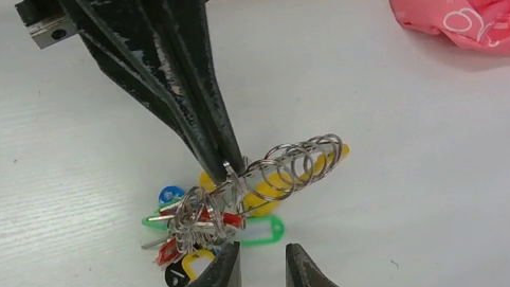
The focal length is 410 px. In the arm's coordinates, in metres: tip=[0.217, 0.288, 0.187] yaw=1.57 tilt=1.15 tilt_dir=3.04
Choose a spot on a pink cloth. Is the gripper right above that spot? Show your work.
Pink cloth: at (499, 1)
Going straight down, the gripper lands at: (214, 283)
Gap right in the picture ≈ 0.277 m
Gap up in the picture ≈ 0.281 m
Picture right, in the arm's axes = (cos(yaw), sin(yaw)) = (cos(1.57), sin(1.57)) = (0.001, 1.000)
Picture up, in the arm's axes = (-sin(yaw), cos(yaw)) = (-1.000, 0.001)
Move = gap right × picture right + gap up × picture up = 0.277 × (0.001, 1.000) + 0.281 × (-1.000, 0.001) = (-0.281, 0.277) m
New position = tip + move = (0.217, 0.288) + (-0.281, 0.277) = (-0.064, 0.565) m
Length of the move = √((-0.281)² + 0.277²) = 0.395 m
Lined up (within 0.02 m)? 0.395 ≥ 0.02, so no
